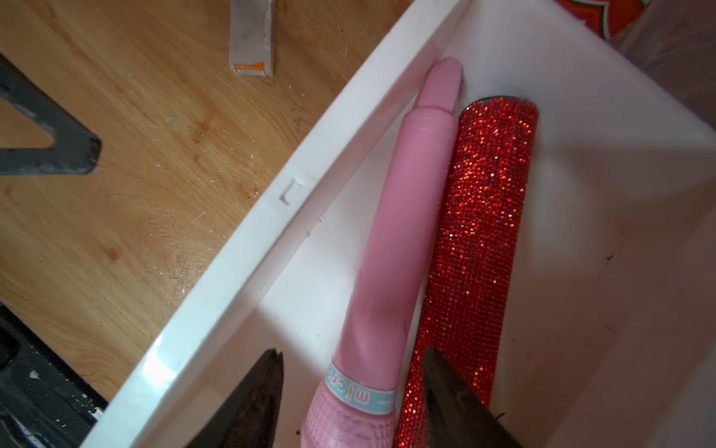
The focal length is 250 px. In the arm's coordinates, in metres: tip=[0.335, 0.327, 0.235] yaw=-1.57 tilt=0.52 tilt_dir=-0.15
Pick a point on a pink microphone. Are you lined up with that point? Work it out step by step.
Pink microphone: pixel (351, 413)
Going straight down, the gripper lands at: (349, 336)
Offset right in the image: about 0.001 m
Offset up in the image: about -0.028 m
Image right, in the arm's axes = (cos(yaw), sin(yaw)) = (cos(-1.57), sin(-1.57)) = (0.001, -1.000)
Image up, in the arm's axes = (-sin(yaw), cos(yaw)) = (1.000, 0.001)
Move = offset right * image right + offset up * image up = 0.001 * (0.001, -1.000) + (-0.028) * (1.000, 0.001) = (-0.028, -0.001) m
New position = tip + move = (0.335, 0.327) + (-0.028, -0.001) = (0.307, 0.326) m
Distance to move = sqrt((-0.028)^2 + (-0.001)^2) = 0.028 m
Lined up (within 0.02 m)? 0.028 >= 0.02, so no
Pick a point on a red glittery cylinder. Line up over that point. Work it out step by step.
Red glittery cylinder: pixel (481, 213)
Going straight down, the gripper lands at: (349, 336)
Offset right in the image: about 0.065 m
Offset up in the image: about 0.055 m
Image right, in the arm's axes = (cos(yaw), sin(yaw)) = (cos(-1.57), sin(-1.57)) = (0.001, -1.000)
Image up, in the arm's axes = (-sin(yaw), cos(yaw)) = (1.000, 0.001)
Move = offset right * image right + offset up * image up = 0.065 * (0.001, -1.000) + 0.055 * (1.000, 0.001) = (0.055, -0.065) m
New position = tip + move = (0.335, 0.327) + (0.055, -0.065) = (0.390, 0.262) m
Distance to move = sqrt(0.055^2 + (-0.065)^2) = 0.085 m
Lined up before moving (within 0.02 m)? 0.085 >= 0.02, so no
